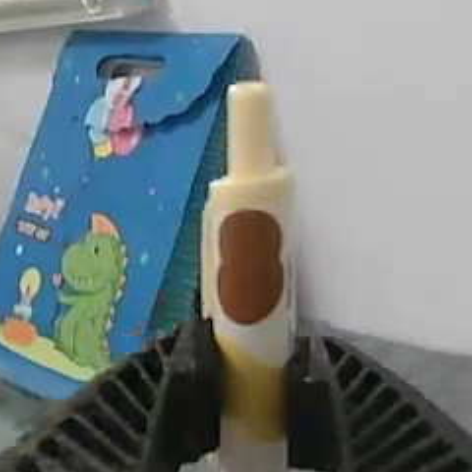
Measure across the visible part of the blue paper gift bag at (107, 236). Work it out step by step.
Actual span: about 25.9 cm
Endpoints: (53, 397), (177, 34)
Apparent span = sqrt((177 - 53)^2 + (397 - 34)^2) = 384 px
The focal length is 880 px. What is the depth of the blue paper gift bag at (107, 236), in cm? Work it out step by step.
Depth = focal length * actual span / apparent span = 880 * 25.9 / 384 = 59.4 cm
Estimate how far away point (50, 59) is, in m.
0.78
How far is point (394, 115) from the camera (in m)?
0.53
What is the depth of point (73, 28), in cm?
71.9
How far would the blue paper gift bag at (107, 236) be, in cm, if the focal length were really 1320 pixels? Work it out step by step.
Depth = focal length * actual span / apparent span = 1320 * 25.9 / 384 = 89.0 cm
